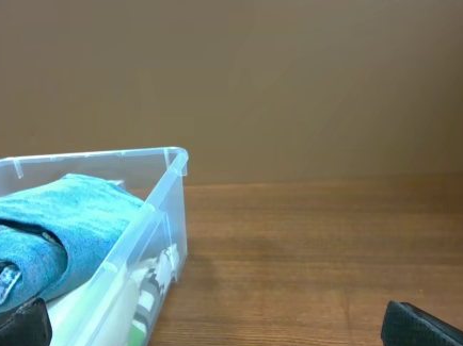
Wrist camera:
Operator: Along the gripper's pointing direction, would the container at (146,169) lie beyond a 6.5 inches advance?
Robot: Yes.
Operator: Based on this wrist cam shot, is the container at (146,169) left of where the TCP is now?
Robot: Yes.
